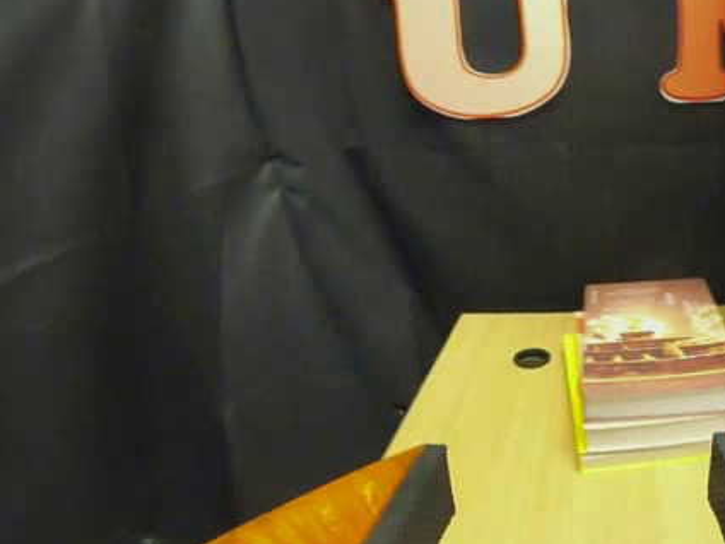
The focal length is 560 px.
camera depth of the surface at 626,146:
77.8cm
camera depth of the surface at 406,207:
102.0cm
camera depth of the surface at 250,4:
87.9cm
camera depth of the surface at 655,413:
50.6cm
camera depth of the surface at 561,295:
96.0cm
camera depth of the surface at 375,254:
109.8cm
